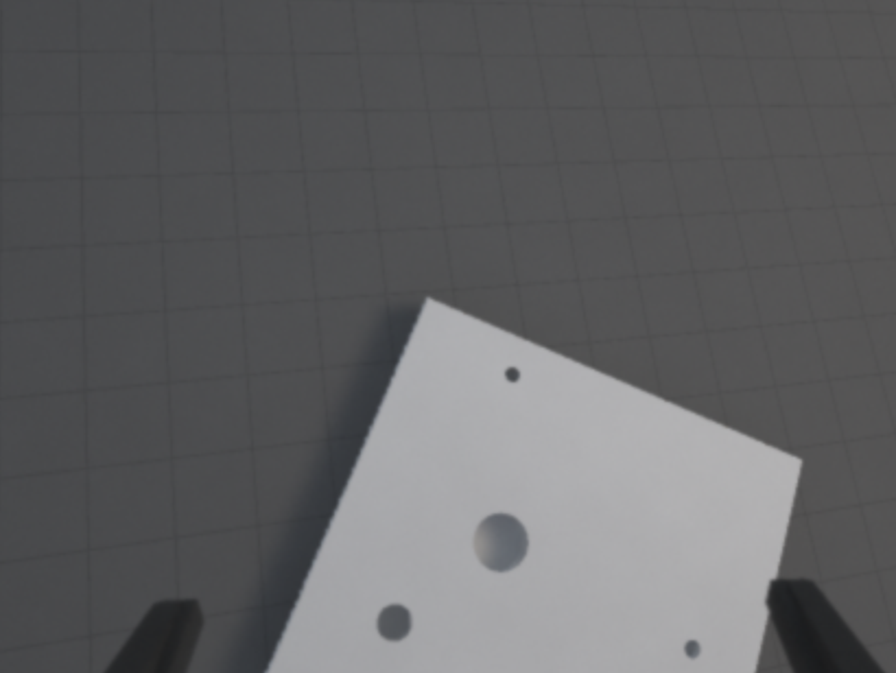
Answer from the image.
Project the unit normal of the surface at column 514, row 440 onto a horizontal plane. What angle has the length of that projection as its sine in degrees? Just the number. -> 0
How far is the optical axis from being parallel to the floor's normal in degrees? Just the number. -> 18
